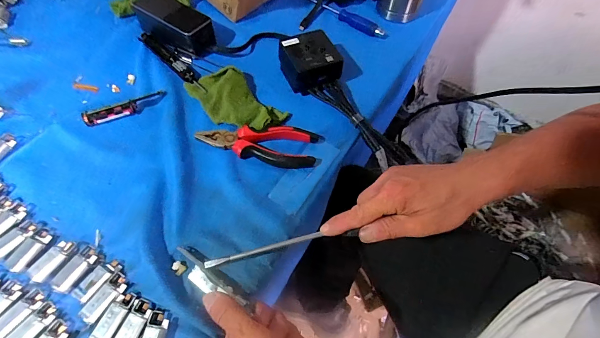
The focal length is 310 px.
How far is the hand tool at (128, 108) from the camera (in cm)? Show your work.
Opposite edges: (81, 117), (165, 94)
Real span parallel to the image plane ≈ 12.1 cm
Apparent span = √((165 - 81)² + (117 - 94)²) = 87 px
Distance from the camera = focal length · real span / apparent span = 310 · 12.1 / 87 = 43.1 cm
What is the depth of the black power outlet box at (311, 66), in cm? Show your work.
Opposite edges: (282, 73), (336, 47)
Real span parallel to the image plane ≈ 9.0 cm
Apparent span = √((336 - 282)² + (73 - 47)²) = 60 px
Distance from the camera = focal length · real span / apparent span = 310 · 9.0 / 60 = 46.5 cm
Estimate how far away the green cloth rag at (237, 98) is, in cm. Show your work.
Opposite edges: (184, 83), (290, 115)
Real span parallel to the image plane ≈ 16.0 cm
Apparent span = √((290 - 184)² + (115 - 83)²) = 111 px
Distance from the camera = focal length · real span / apparent span = 310 · 16.0 / 111 = 44.7 cm
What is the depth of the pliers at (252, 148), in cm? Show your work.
Opposite edges: (201, 141), (318, 158)
Real span parallel to the image plane ≈ 15.4 cm
Apparent span = √((318 - 201)² + (158 - 141)²) = 118 px
Distance from the camera = focal length · real span / apparent span = 310 · 15.4 / 118 = 40.5 cm
